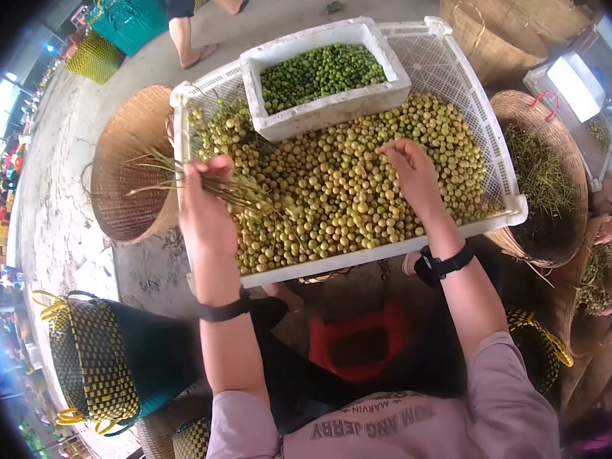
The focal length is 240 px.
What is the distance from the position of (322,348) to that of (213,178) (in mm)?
645

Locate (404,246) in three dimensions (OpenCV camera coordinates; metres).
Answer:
(0.190, 0.032, 0.427)

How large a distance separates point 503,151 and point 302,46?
532 millimetres

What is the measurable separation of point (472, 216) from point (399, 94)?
0.308m

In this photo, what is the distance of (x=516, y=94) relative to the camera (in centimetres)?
45.7

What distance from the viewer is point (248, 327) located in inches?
11.95

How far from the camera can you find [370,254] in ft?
1.452

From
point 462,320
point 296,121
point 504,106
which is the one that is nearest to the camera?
point 462,320

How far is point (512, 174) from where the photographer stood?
0.376 meters

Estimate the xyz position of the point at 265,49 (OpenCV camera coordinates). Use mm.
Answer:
(-101, -407, 412)

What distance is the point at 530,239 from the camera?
1.648ft

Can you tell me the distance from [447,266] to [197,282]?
0.341 m

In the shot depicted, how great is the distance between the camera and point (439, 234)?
0.292m

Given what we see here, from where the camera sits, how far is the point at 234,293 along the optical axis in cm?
27.9

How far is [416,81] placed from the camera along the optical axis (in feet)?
1.501

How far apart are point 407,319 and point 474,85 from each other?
887mm

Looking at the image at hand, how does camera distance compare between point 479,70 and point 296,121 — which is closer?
point 296,121

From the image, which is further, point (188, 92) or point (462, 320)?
point (188, 92)

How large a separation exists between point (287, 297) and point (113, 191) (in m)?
0.963

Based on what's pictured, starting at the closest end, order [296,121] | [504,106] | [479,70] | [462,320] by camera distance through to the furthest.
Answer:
[462,320] → [296,121] → [504,106] → [479,70]

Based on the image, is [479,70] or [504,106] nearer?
[504,106]

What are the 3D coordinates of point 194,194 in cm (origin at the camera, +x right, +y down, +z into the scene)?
(-12.7, -4.1, 24.5)

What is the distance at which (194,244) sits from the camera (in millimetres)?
245
